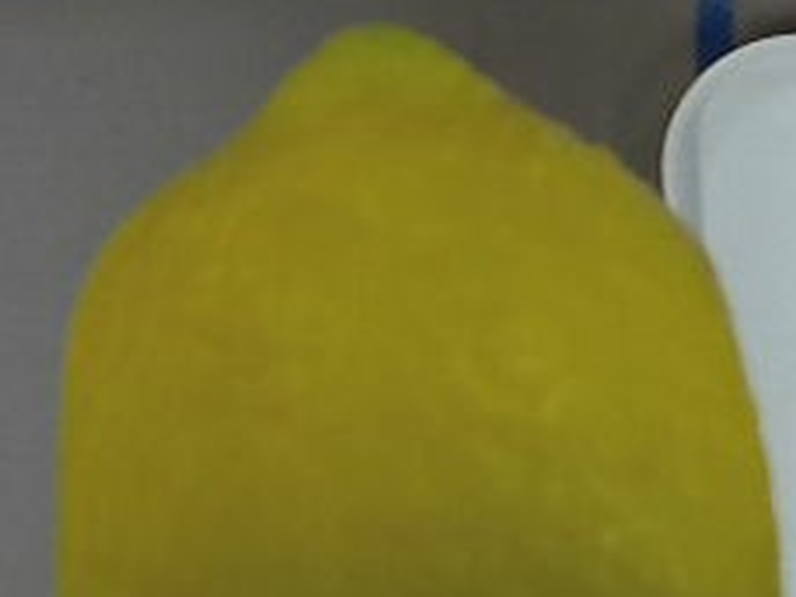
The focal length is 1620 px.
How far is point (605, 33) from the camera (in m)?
0.436
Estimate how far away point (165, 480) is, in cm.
12.2
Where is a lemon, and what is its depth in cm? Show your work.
Position in the image: (420, 570)
Edges: (64, 513), (769, 513)
Span in the image = 769 - 64 = 705 px
Physical span ≈ 5.6 cm
Depth = focal length · physical span / span in the image = 1620 · 5.6 / 705 = 12.9 cm
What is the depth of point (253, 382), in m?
0.120
